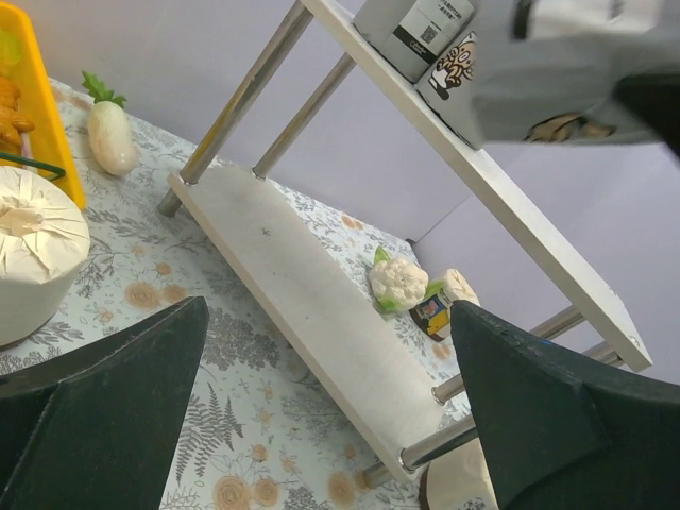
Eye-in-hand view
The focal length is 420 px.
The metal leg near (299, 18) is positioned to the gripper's left.
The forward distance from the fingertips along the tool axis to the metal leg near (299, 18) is 15.2 inches.
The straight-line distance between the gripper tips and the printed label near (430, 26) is 15.5 inches.
